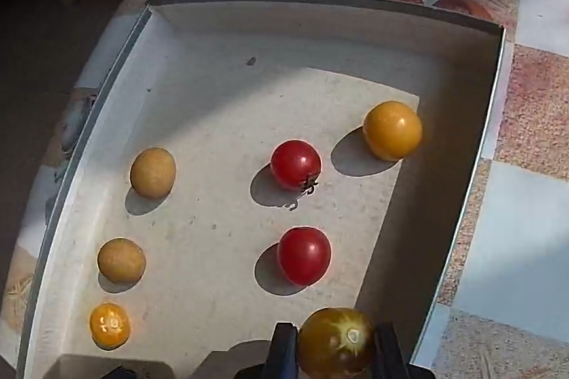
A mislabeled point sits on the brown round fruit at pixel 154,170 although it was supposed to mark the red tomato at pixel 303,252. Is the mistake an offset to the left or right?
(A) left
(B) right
A
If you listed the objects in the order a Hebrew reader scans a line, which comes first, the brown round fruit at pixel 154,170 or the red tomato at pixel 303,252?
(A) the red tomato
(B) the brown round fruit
A
